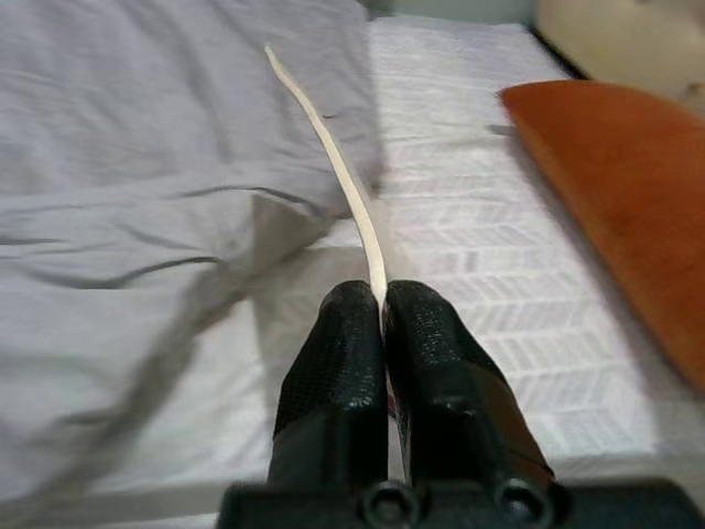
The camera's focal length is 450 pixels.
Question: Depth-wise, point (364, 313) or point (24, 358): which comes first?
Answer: The nearer to the camera, of point (364, 313) and point (24, 358), is point (364, 313).

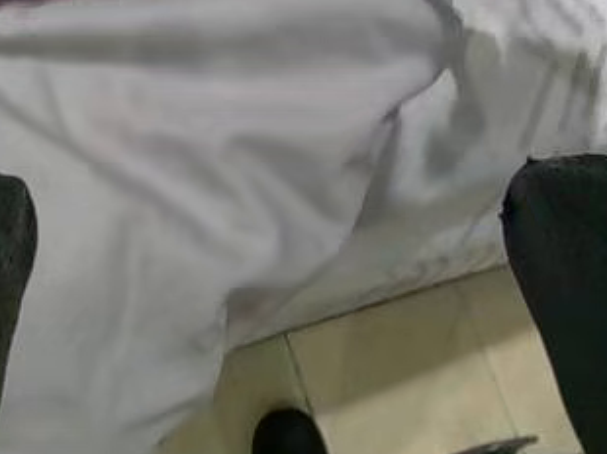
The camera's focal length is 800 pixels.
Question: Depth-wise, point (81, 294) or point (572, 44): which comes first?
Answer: The nearer to the camera, of point (81, 294) and point (572, 44), is point (81, 294).

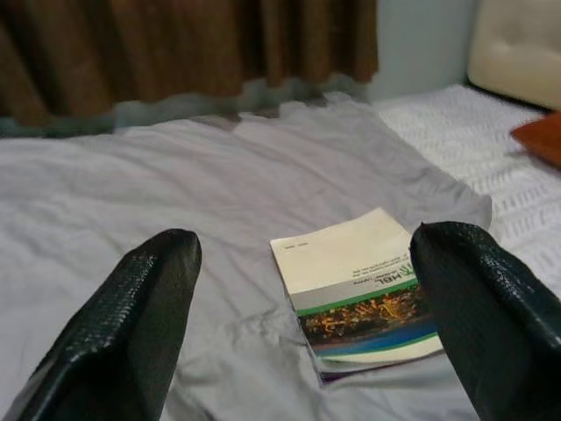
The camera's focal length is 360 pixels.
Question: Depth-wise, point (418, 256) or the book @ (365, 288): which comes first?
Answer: The nearer to the camera, of point (418, 256) and the book @ (365, 288), is point (418, 256).

